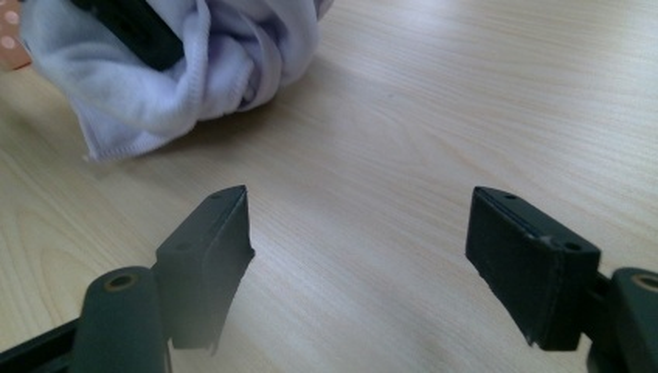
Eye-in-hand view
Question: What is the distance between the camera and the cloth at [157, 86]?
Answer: 17 cm.

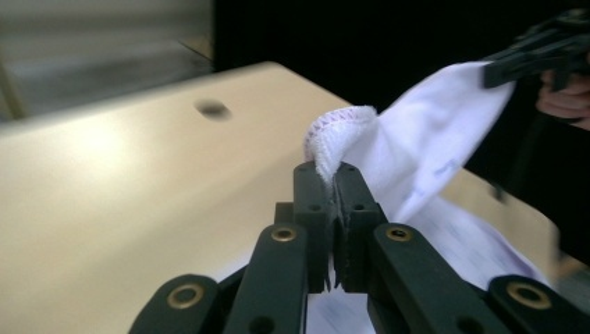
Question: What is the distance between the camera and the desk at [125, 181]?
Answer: 34 cm.

